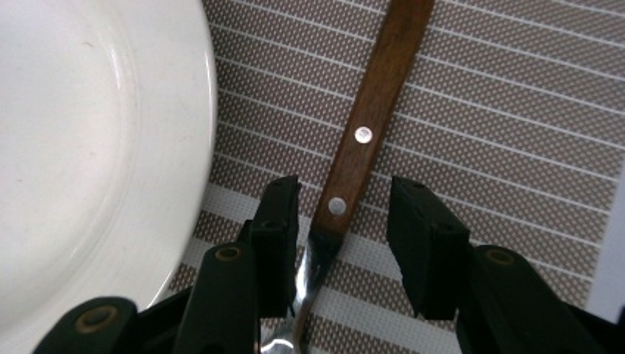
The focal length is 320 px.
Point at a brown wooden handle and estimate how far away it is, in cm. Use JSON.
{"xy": [403, 31], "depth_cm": 12.3}
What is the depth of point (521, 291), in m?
0.06
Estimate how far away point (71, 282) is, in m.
0.11
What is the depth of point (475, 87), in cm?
12.8
